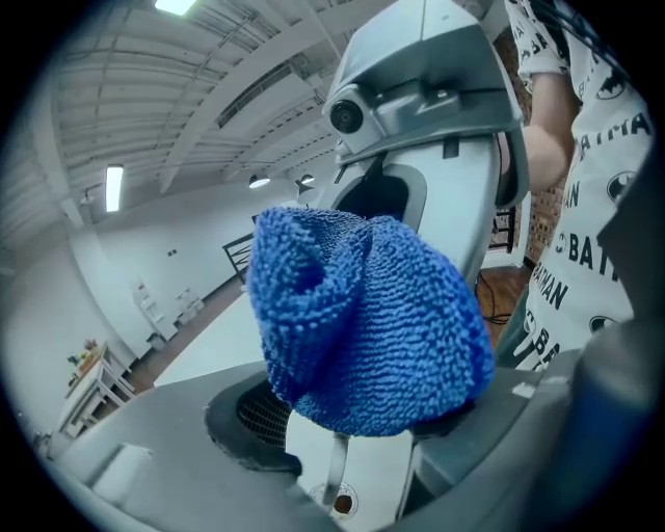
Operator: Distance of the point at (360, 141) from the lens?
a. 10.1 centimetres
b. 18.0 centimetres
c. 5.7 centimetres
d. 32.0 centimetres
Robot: a. 10.1 centimetres
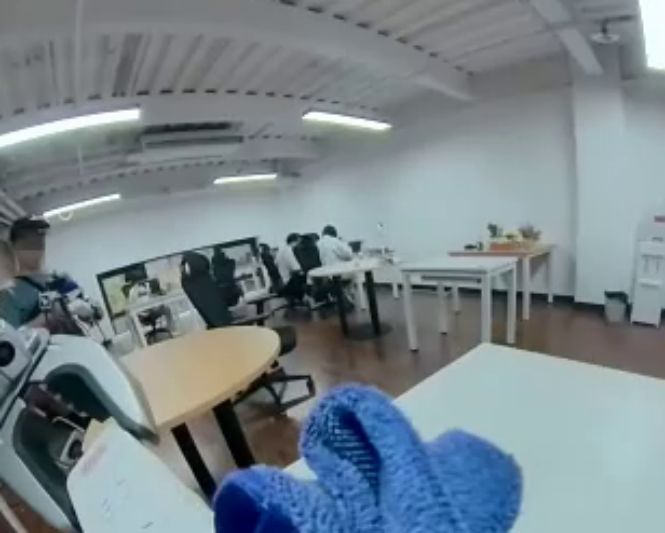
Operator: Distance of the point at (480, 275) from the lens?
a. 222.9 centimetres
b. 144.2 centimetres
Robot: a. 222.9 centimetres
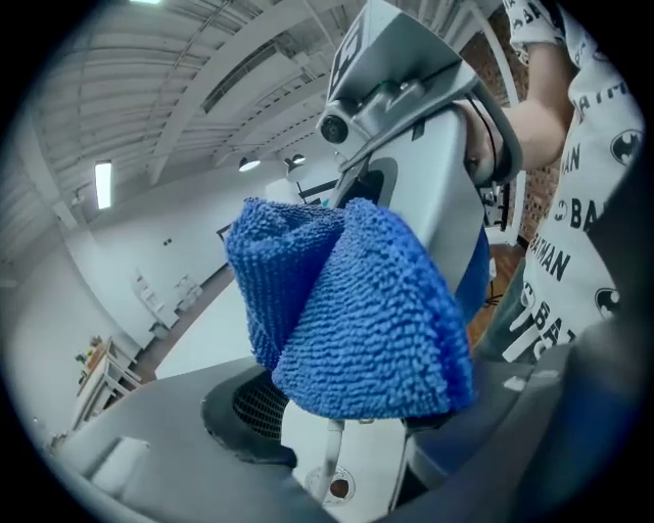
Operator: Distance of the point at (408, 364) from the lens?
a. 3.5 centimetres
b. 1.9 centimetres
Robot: a. 3.5 centimetres
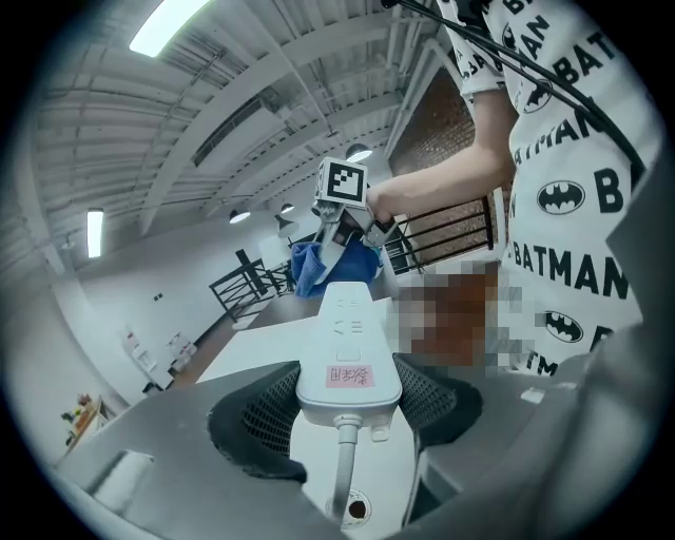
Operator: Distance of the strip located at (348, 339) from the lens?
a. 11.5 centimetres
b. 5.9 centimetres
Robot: a. 11.5 centimetres
